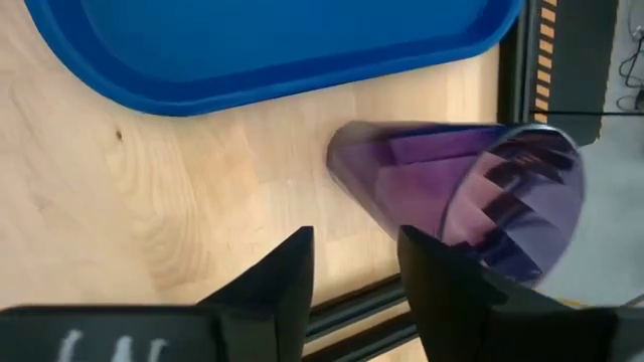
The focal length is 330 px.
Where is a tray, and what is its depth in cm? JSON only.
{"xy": [184, 58], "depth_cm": 20.4}
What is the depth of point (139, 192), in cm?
22.0
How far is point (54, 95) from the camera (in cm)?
18.8
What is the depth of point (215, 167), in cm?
23.4
